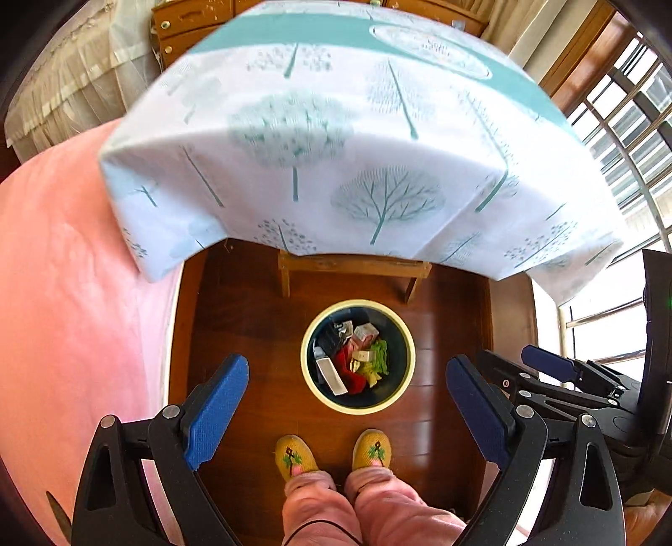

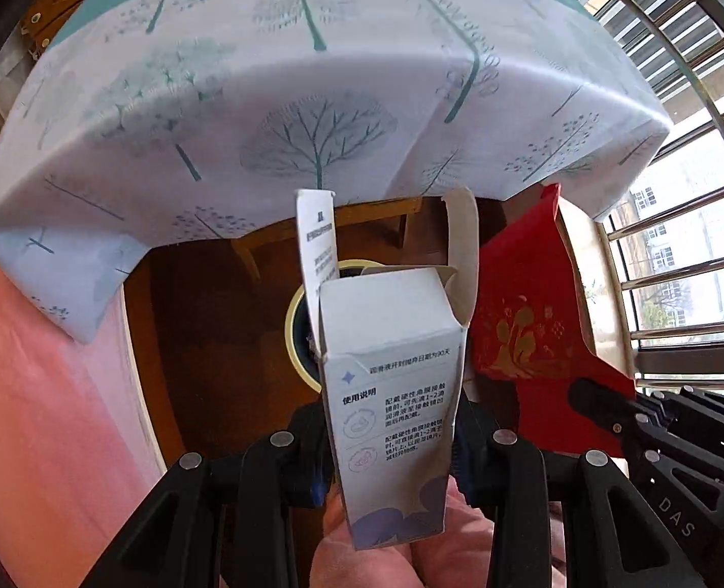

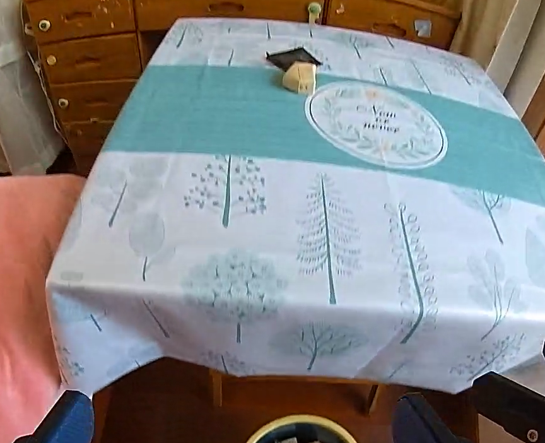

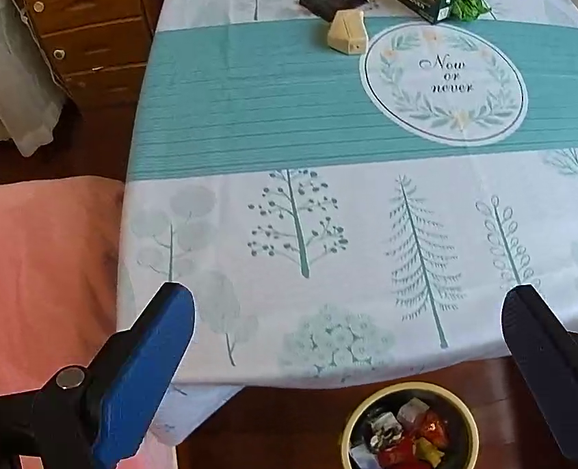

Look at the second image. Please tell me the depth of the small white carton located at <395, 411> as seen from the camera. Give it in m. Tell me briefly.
0.066 metres, roughly.
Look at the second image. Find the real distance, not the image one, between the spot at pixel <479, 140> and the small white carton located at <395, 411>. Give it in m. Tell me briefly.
~0.220 metres
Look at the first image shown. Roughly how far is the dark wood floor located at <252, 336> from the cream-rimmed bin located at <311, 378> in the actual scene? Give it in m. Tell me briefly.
Estimated: 0.309 metres.
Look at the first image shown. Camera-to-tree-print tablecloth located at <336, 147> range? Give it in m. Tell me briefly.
About 0.161 metres from the camera.
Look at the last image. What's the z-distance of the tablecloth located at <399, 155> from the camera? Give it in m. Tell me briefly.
It's 0.402 metres away.
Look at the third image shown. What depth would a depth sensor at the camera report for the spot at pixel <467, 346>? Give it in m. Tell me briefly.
Looks like 0.384 metres.
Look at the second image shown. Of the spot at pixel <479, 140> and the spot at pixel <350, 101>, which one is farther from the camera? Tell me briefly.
Farther: the spot at pixel <479, 140>
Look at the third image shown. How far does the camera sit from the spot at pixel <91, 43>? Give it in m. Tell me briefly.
I'd estimate 0.994 metres.
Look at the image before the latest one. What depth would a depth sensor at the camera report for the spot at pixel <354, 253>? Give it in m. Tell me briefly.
I'd estimate 0.377 metres.
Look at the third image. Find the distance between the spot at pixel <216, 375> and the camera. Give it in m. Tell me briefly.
I'd estimate 0.823 metres.
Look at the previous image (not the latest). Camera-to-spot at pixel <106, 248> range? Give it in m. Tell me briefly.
0.360 metres, roughly.
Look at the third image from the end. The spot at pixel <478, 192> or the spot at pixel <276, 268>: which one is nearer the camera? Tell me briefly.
Going with the spot at pixel <478, 192>.
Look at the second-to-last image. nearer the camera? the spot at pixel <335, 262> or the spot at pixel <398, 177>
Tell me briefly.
The spot at pixel <335, 262>.
